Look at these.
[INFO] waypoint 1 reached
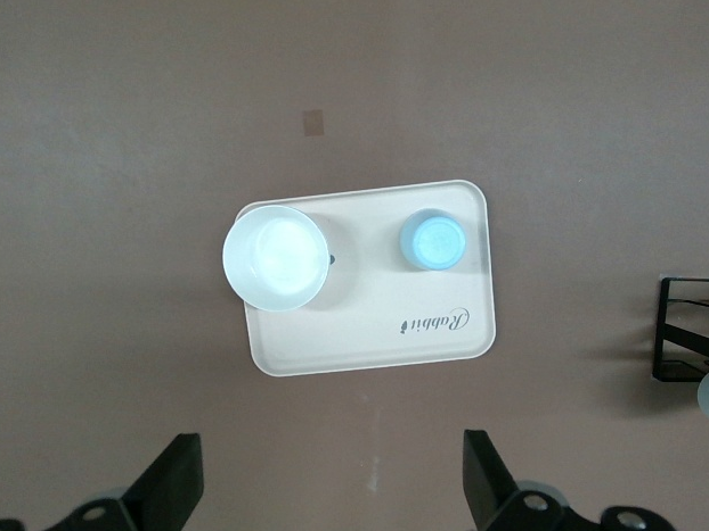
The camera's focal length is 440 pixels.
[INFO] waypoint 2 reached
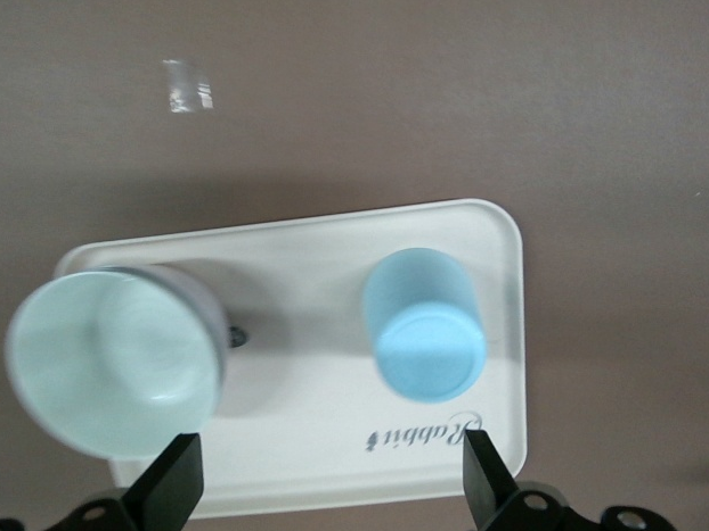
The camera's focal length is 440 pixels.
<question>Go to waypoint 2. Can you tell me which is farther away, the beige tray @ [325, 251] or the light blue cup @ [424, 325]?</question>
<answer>The farther one is the beige tray.</answer>
